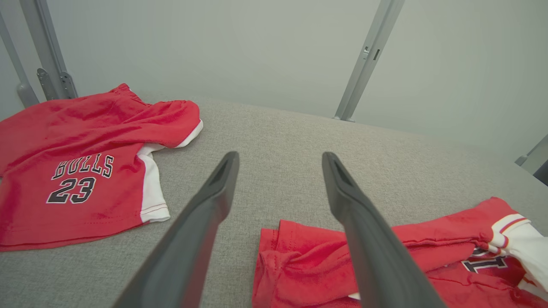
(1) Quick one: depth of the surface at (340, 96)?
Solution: Approx. 77.2 cm.
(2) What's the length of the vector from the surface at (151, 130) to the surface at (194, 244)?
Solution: Approx. 25.3 cm.
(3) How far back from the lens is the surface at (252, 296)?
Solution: Approx. 16.2 cm.
